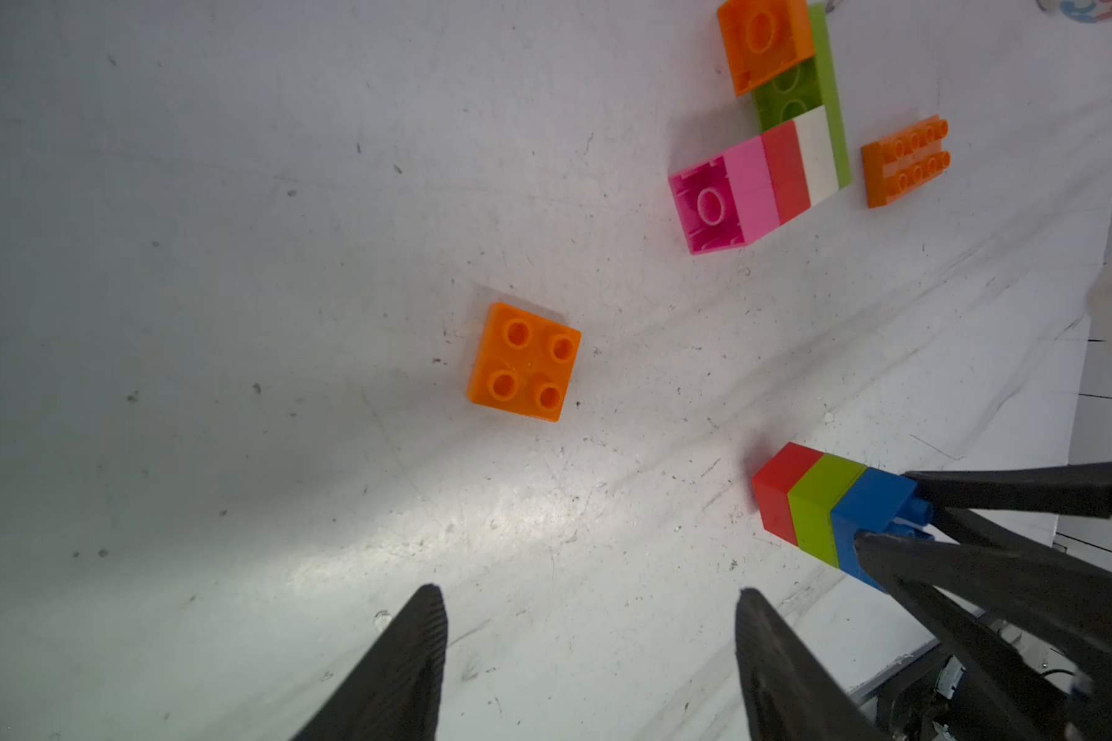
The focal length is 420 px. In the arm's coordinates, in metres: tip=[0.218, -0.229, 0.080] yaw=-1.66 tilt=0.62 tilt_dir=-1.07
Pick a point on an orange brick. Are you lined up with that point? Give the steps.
Orange brick: pixel (522, 368)
Spot straight below the gripper: (503, 499)
Gap right in the image ≈ 0.005 m
Gap up in the image ≈ 0.046 m
Image right, in the arm's axes = (cos(yaw), sin(yaw)) = (cos(-1.66), sin(-1.66)) = (-0.089, -0.996)
Image up, in the arm's axes = (-sin(yaw), cos(yaw)) = (0.996, -0.089)
Move = gap right · image right + gap up · image up = 0.005 · (-0.089, -0.996) + 0.046 · (0.996, -0.089) = (0.045, -0.009) m
New position = tip + move = (0.218, -0.229) + (0.045, -0.009) = (0.263, -0.238) m
Length of the move = √(0.045² + (-0.009)²) = 0.046 m
Lined up (within 0.02 m)? 0.046 ≥ 0.02, so no
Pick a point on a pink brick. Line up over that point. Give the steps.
Pink brick: pixel (724, 199)
Spot straight below the gripper: (503, 499)
Gap right in the image ≈ 0.079 m
Gap up in the image ≈ 0.101 m
Image right, in the arm's axes = (cos(yaw), sin(yaw)) = (cos(-1.66), sin(-1.66)) = (-0.089, -0.996)
Image up, in the arm's axes = (-sin(yaw), cos(yaw)) = (0.996, -0.089)
Move = gap right · image right + gap up · image up = 0.079 · (-0.089, -0.996) + 0.101 · (0.996, -0.089) = (0.094, -0.088) m
New position = tip + move = (0.218, -0.229) + (0.094, -0.088) = (0.312, -0.317) m
Length of the move = √(0.094² + (-0.088)²) = 0.129 m
Lined up before the move (within 0.02 m)? 0.129 ≥ 0.02, so no
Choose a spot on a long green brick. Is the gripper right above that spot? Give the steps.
Long green brick: pixel (831, 477)
Spot straight below the gripper: (503, 499)
Gap right in the image ≈ 0.134 m
Gap up in the image ≈ -0.005 m (measured parallel to the ground, though from here the point appears above the landing spot)
Image right, in the arm's axes = (cos(yaw), sin(yaw)) = (cos(-1.66), sin(-1.66)) = (-0.089, -0.996)
Image up, in the arm's axes = (-sin(yaw), cos(yaw)) = (0.996, -0.089)
Move = gap right · image right + gap up · image up = 0.134 · (-0.089, -0.996) + (-0.005) · (0.996, -0.089) = (-0.017, -0.133) m
New position = tip + move = (0.218, -0.229) + (-0.017, -0.133) = (0.201, -0.362) m
Length of the move = √((-0.017)² + (-0.133)²) = 0.134 m
Lined up (within 0.02 m)? 0.134 ≥ 0.02, so no
